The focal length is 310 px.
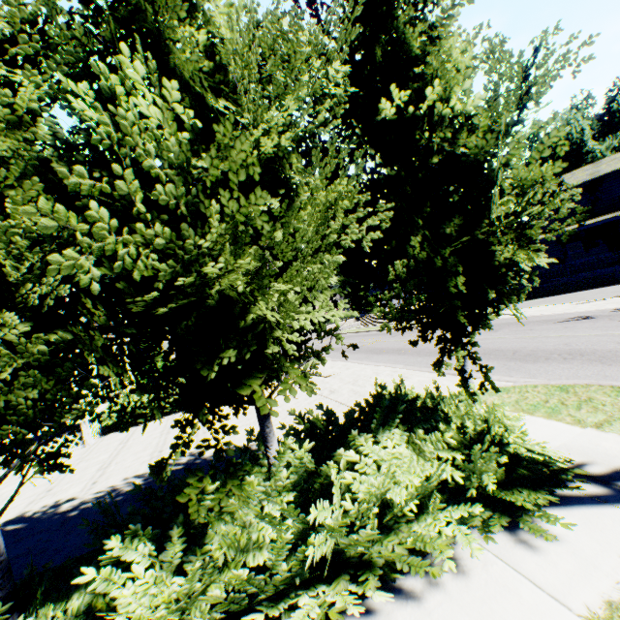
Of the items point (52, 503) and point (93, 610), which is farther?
point (52, 503)

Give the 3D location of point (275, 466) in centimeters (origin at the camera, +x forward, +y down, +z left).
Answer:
(311, 157, 34)

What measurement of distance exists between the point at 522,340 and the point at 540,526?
33.3 ft

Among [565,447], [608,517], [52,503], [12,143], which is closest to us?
[12,143]

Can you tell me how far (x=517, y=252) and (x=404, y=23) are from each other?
125 inches

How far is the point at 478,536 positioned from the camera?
10.6ft

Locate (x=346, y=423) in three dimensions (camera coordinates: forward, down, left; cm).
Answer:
(358, 132, -42)

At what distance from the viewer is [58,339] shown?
6.90 feet

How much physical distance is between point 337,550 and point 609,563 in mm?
2319

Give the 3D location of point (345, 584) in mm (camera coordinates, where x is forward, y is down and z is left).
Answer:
(2740, 2428, -313)

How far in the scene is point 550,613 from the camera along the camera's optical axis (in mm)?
2350

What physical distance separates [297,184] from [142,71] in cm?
139

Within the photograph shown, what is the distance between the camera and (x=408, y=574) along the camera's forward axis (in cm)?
297

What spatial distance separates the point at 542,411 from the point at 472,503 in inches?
120

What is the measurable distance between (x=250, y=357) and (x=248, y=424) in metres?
7.71

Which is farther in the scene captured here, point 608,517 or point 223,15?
point 223,15

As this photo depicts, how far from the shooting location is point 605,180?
2452 centimetres

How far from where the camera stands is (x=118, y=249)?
1747 millimetres

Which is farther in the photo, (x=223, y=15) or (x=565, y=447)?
(x=565, y=447)

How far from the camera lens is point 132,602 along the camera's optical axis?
2.45 meters

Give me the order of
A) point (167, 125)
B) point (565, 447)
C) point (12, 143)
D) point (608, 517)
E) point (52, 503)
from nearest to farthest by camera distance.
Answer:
1. point (167, 125)
2. point (12, 143)
3. point (608, 517)
4. point (565, 447)
5. point (52, 503)

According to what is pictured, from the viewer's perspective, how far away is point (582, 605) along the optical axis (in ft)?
7.70

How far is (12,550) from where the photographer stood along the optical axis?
218 inches
